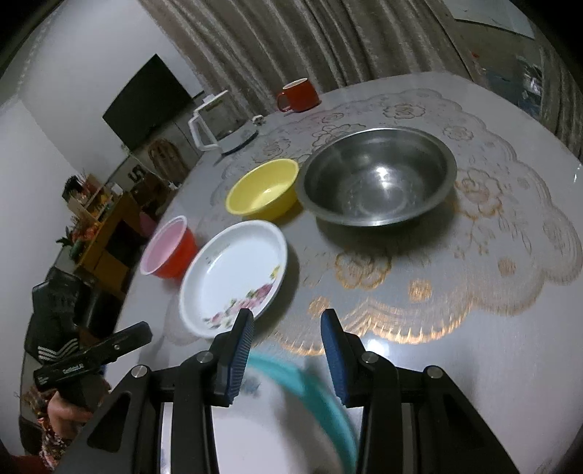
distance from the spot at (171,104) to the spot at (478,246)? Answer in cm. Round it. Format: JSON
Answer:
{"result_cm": 230}
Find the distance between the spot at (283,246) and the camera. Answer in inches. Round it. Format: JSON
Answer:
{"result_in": 9}
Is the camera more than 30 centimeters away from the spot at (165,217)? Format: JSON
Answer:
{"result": true}
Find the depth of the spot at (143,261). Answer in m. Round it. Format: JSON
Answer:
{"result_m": 0.33}
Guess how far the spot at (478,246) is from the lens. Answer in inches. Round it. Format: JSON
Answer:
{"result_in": 6}
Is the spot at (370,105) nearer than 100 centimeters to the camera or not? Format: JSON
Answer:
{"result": true}
